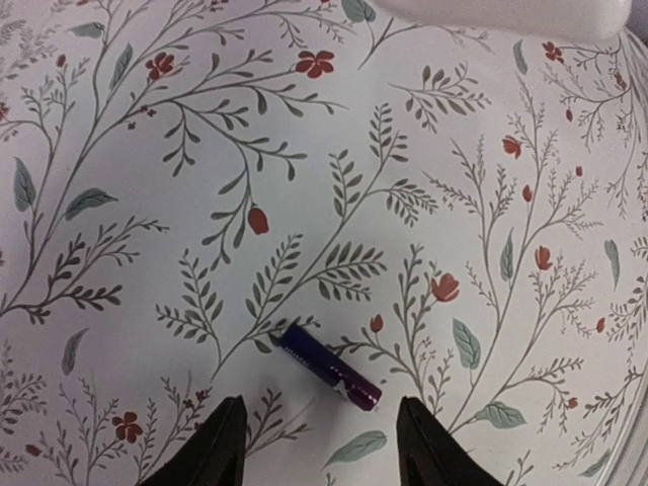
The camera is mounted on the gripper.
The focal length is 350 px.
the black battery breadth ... 1 cm.
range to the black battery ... 12 cm.
